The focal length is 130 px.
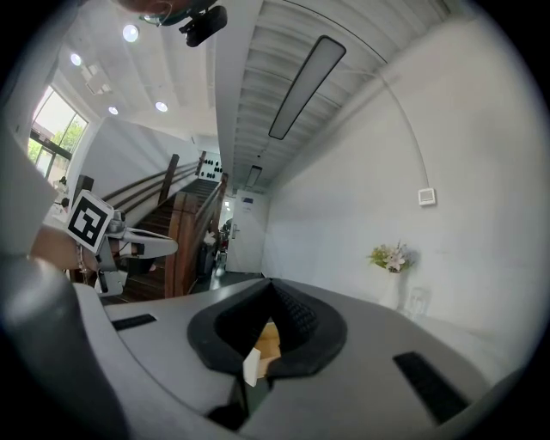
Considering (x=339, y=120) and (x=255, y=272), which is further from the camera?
(x=255, y=272)

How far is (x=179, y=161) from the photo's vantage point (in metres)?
3.09

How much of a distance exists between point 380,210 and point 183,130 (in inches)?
224.66

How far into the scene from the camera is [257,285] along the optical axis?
0.10m

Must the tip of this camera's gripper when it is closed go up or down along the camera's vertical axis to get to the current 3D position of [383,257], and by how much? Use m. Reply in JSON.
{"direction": "down", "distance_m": 0.142}

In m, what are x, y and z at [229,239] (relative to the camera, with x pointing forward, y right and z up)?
(2.970, -1.030, -0.541)

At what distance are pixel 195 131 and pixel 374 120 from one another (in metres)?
5.11

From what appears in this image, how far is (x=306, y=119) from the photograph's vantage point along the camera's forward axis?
1.49m

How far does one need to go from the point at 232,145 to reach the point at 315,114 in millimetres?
1409

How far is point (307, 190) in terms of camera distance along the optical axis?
67.55 inches

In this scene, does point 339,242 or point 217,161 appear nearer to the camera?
point 339,242

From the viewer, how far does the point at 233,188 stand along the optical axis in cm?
444.9

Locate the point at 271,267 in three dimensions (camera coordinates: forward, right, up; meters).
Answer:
(2.485, -0.045, -1.018)

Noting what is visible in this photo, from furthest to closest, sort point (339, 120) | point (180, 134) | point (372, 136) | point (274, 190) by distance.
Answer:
1. point (180, 134)
2. point (274, 190)
3. point (339, 120)
4. point (372, 136)

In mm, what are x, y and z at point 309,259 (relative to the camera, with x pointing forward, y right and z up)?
(1384, 406, -475)

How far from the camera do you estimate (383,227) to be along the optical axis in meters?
0.68

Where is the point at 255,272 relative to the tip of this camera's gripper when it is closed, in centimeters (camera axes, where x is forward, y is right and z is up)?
(296.2, -43.4, -134.8)

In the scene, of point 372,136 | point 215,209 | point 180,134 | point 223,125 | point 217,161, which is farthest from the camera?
point 217,161

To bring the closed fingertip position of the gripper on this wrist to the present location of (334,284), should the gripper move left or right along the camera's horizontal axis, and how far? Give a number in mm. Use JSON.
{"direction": "right", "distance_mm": 522}

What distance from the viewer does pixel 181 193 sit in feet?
2.99

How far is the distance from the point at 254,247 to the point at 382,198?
283.4 centimetres

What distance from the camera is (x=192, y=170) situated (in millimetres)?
4115

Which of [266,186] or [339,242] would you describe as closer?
[339,242]

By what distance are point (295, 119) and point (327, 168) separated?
632 millimetres

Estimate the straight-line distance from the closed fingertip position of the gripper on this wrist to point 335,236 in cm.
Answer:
113.6

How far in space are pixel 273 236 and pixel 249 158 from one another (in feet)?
5.82

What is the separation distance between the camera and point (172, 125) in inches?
127.12
